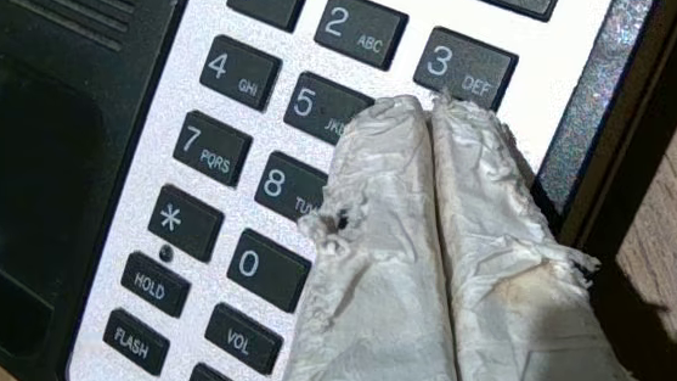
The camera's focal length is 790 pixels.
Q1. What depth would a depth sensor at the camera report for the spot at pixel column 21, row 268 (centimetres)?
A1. 18.5 centimeters.

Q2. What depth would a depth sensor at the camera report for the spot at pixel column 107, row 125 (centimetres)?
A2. 15.7 centimeters.

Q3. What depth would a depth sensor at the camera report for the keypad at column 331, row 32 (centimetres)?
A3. 13.4 centimeters.

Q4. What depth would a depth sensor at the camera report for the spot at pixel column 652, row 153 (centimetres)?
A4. 15.2 centimeters.

